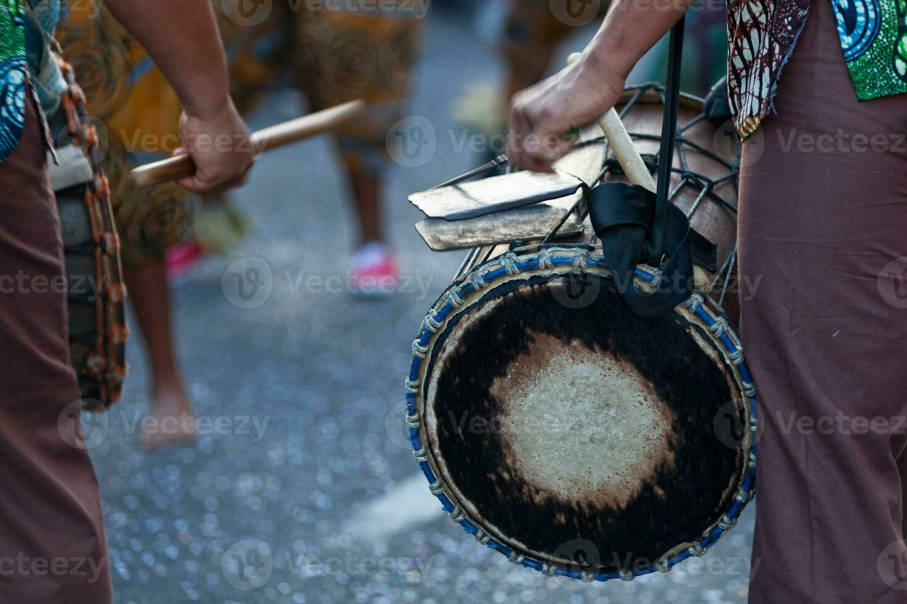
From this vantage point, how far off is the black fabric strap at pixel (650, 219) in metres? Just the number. 1.40
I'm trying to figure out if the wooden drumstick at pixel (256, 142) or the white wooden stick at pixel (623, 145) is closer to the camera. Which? white wooden stick
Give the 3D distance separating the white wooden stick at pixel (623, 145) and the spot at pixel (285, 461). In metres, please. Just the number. 1.04
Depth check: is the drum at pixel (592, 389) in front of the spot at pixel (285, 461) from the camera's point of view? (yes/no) yes
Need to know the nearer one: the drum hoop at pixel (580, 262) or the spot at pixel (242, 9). drum hoop at pixel (580, 262)
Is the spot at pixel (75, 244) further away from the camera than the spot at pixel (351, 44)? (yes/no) no
